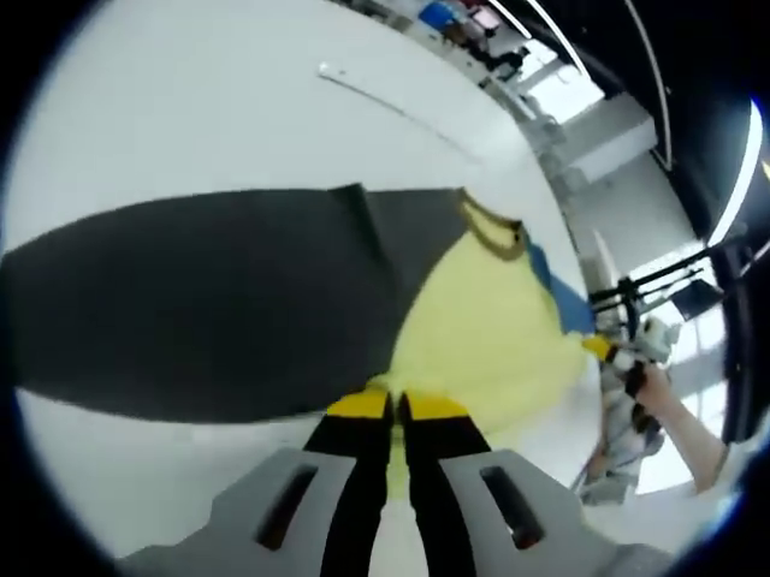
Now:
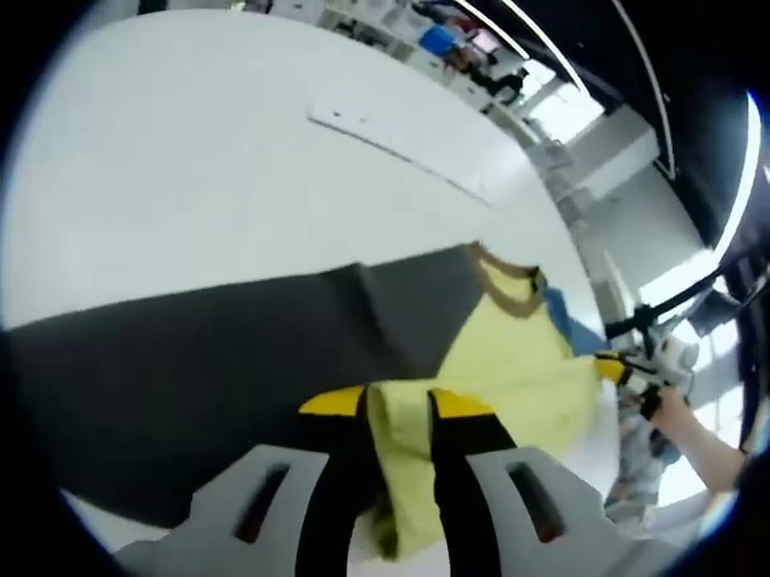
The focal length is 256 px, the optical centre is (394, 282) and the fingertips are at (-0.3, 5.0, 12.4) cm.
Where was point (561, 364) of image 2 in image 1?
[543, 317]
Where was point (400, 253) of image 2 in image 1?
[394, 185]
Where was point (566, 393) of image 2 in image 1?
[548, 350]
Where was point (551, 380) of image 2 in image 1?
[533, 330]
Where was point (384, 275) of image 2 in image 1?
[381, 201]
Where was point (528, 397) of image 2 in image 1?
[510, 342]
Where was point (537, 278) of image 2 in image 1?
[519, 231]
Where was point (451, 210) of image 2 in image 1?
[441, 161]
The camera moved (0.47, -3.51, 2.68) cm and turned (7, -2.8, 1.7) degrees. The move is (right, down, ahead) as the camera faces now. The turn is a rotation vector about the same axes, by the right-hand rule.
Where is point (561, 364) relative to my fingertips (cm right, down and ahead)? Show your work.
Match in image 1: (543, 317)
Lens distortion: too large to triangulate
Estimated depth ≈ 24.5 cm
Right of the camera ≈ 19.7 cm
Down from the camera ≈ 9.7 cm
Offset = (right, down, depth) − fingertips = (19.7, 9.7, 24.5) − (-0.3, 5.0, 12.4) = (20.0, 4.7, 12.1) cm
Between the fingers? no
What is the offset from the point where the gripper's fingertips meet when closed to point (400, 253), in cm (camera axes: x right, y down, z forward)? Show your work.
Match in image 1: (394, 185)
Lens distortion: too large to triangulate
Estimated depth ≈ 19.3 cm
Right of the camera = (x − centre x) × depth ÷ focal length = (400 − 394) × 19.3 ÷ 256 = 0.5 cm
Down from the camera = (y − centre y) × depth ÷ focal length = (253 − 282) × 19.3 ÷ 256 = -2.2 cm
Offset = (right, down, depth) − fingertips = (0.5, -2.2, 19.3) − (-0.3, 5.0, 12.4) = (0.8, -7.2, 6.9) cm
Between the fingers? no
